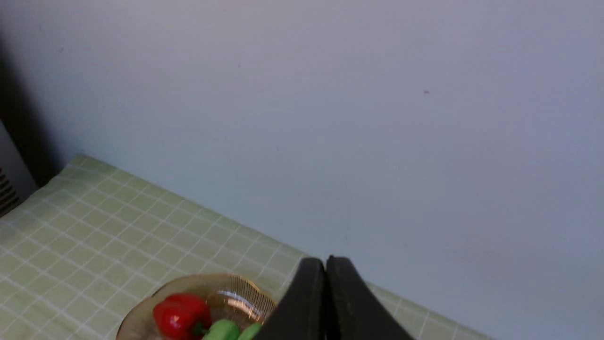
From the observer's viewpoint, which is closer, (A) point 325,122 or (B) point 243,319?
(A) point 325,122

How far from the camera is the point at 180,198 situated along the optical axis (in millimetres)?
909

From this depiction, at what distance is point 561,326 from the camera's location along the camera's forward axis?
58.9 centimetres

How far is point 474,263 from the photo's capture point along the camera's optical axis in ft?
1.955

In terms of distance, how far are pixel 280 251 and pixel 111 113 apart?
0.420m

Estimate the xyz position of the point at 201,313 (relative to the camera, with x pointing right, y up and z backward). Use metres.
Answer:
(-0.164, -0.202, -0.640)

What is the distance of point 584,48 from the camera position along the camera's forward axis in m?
0.367

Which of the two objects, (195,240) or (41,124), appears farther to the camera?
(41,124)

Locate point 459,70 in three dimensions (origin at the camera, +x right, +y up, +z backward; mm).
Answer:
(150, 109, -434)

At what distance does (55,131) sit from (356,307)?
1.109 m

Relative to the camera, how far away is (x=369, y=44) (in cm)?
46.4

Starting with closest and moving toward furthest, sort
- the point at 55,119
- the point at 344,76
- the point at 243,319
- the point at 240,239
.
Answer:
the point at 344,76 < the point at 243,319 < the point at 240,239 < the point at 55,119

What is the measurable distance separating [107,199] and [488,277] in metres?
0.750

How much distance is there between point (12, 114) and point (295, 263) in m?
0.834

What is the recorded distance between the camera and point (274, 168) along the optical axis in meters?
0.683

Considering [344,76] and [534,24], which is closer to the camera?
[534,24]

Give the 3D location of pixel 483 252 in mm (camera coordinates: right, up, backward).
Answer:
(231, -100, -574)

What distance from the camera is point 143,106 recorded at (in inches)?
29.90

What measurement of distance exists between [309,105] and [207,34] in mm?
167

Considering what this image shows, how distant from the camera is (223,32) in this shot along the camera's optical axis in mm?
558

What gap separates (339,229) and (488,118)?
31.9cm

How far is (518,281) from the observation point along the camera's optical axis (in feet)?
1.891

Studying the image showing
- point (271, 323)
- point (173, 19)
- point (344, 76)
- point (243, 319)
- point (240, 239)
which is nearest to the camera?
point (271, 323)
